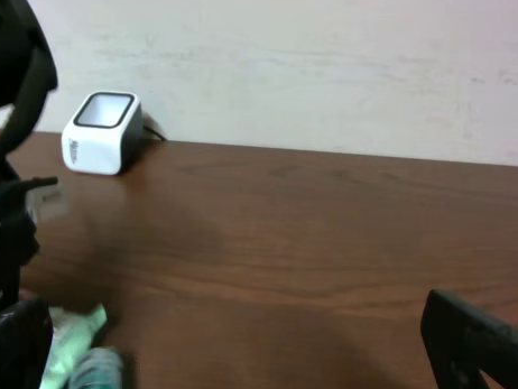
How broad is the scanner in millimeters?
113
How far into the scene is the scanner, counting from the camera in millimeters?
484
